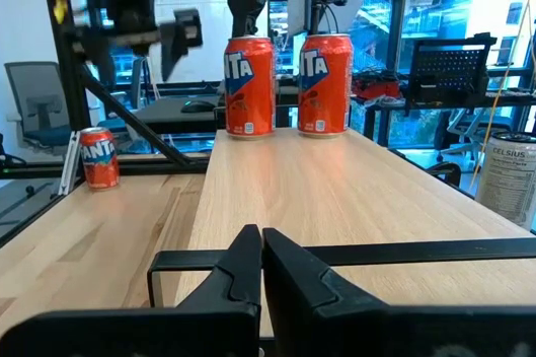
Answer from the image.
The red can @ (248, 60) lies roughly 330 mm from the fingertips.
